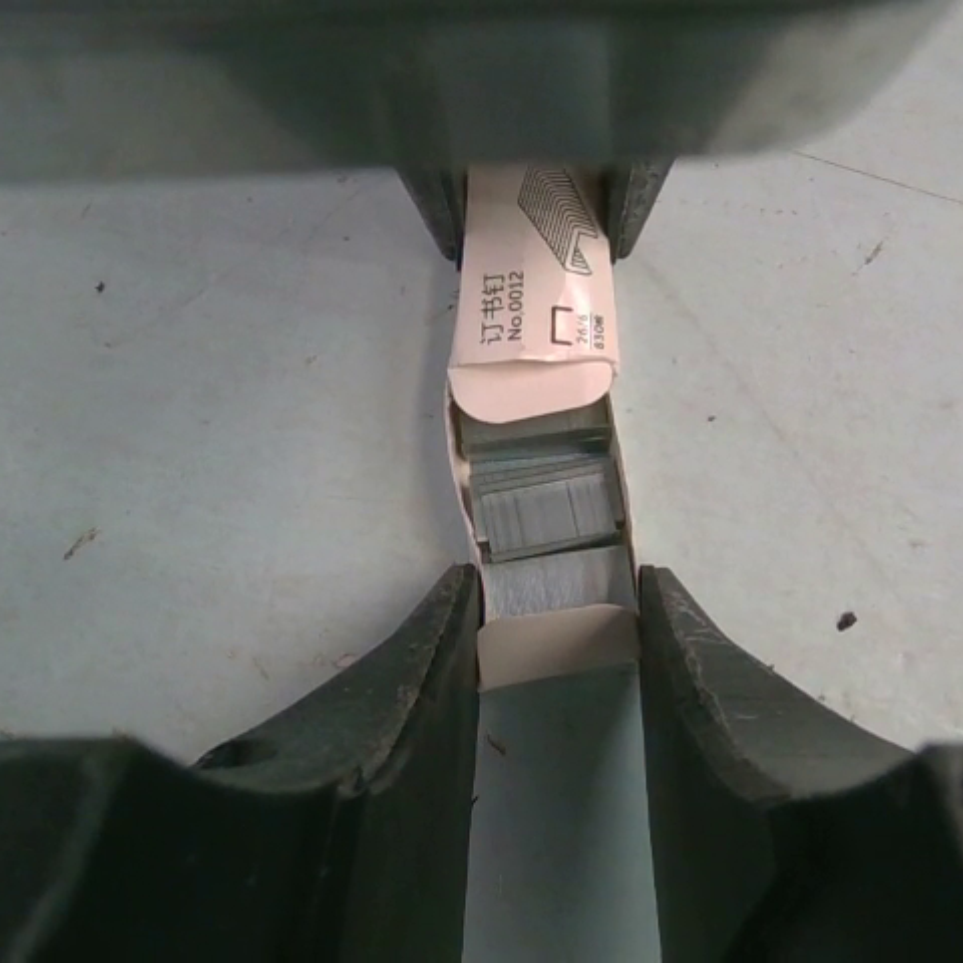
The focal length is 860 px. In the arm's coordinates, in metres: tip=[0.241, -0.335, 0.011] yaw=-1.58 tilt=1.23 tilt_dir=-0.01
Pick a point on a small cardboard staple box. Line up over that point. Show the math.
Small cardboard staple box: pixel (532, 362)
Going straight down, the gripper lands at: (561, 586)
Offset right in the image ≈ -0.005 m
Offset up in the image ≈ 0.035 m
Image right, in the arm's axes = (cos(yaw), sin(yaw)) = (cos(-1.58), sin(-1.58)) = (-0.009, -1.000)
Image up, in the arm's axes = (-sin(yaw), cos(yaw)) = (1.000, -0.009)
Move = offset right × image right + offset up × image up = -0.005 × (-0.009, -1.000) + 0.035 × (1.000, -0.009) = (0.035, 0.005) m
Goal = tip + move = (0.241, -0.335) + (0.035, 0.005) = (0.276, -0.330) m
Length of the move = √(0.035² + 0.005²) = 0.035 m
Lined up to begin with (within 0.02 m)? 0.035 ≥ 0.02, so no
